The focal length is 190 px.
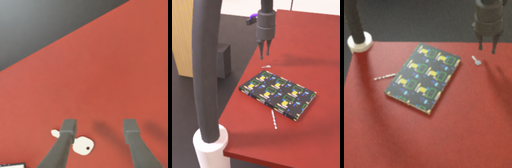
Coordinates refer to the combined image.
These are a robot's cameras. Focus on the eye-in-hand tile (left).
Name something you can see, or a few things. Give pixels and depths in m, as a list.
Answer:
- key (79, 143): 0.195 m

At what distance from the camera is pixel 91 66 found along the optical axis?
0.589ft

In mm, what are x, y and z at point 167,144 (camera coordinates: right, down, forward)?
(91, 66, 204)

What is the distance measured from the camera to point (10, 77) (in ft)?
0.59

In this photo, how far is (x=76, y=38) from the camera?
0.17 m

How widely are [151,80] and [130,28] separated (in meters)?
0.05

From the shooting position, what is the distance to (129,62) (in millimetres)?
180

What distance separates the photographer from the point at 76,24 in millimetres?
1020

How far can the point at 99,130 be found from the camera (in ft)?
0.65

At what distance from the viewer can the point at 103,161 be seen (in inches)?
8.11

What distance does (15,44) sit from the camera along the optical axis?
40.74 inches

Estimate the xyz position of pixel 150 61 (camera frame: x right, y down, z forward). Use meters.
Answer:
(0.063, -0.021, 0.181)
